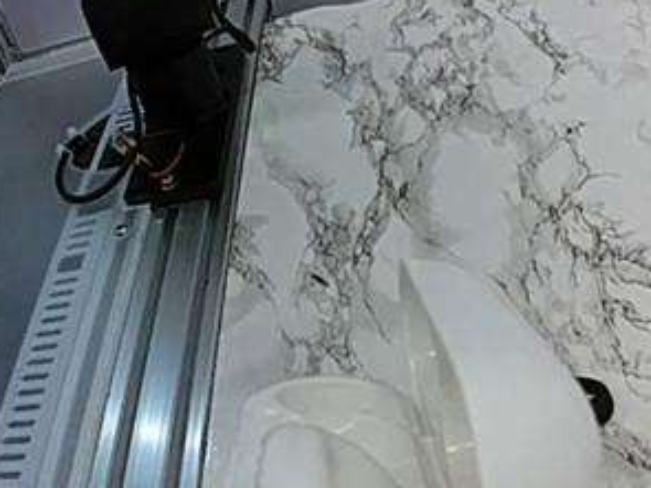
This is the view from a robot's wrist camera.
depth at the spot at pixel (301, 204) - 46.8 centimetres
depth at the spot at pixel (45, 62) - 73.2 centimetres
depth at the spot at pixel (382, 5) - 64.8 centimetres
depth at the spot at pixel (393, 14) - 63.0 centimetres
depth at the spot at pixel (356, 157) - 48.9 centimetres
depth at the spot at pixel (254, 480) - 8.5 centimetres
